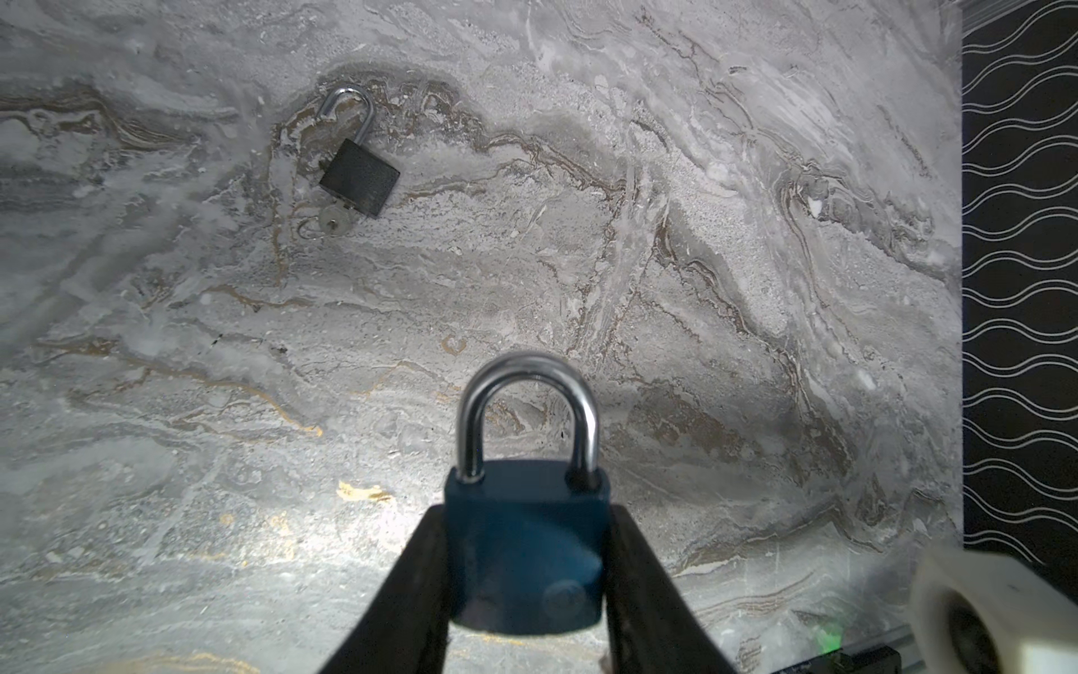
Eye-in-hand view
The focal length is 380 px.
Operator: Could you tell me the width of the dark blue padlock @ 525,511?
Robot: 1.4 inches
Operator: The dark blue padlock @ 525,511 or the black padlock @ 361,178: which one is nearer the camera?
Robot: The dark blue padlock
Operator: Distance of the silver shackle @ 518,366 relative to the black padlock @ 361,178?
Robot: 6.7 inches
